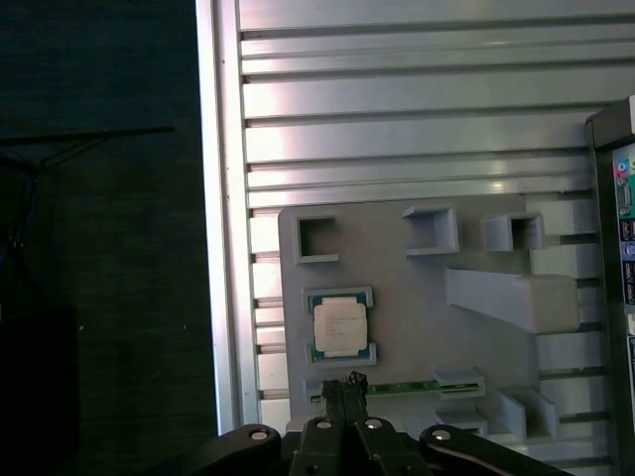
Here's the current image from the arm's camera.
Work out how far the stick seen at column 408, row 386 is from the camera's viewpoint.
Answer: Approx. 12.9 in.
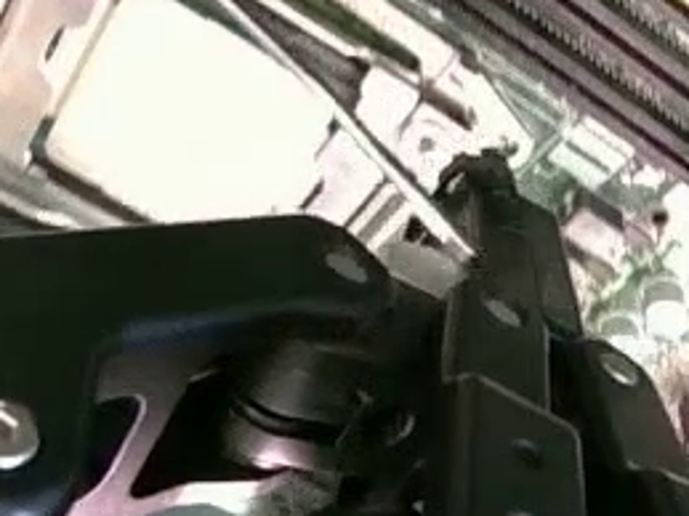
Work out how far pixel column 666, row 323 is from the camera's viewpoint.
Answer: Approx. 7.7 in.
